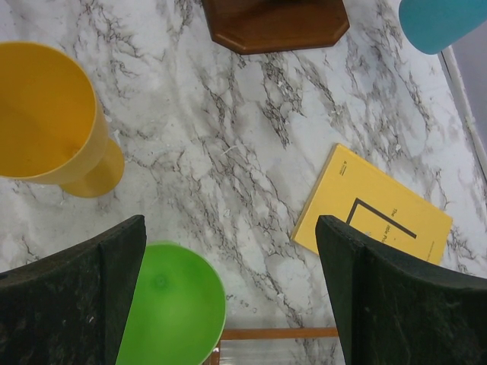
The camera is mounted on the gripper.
Does reaching the yellow book mean moving the hand left or right? -> right
What's the approach-axis offset to the yellow book from the fingertips? Measure in m. A rough figure will do. Just the number. -> 0.16
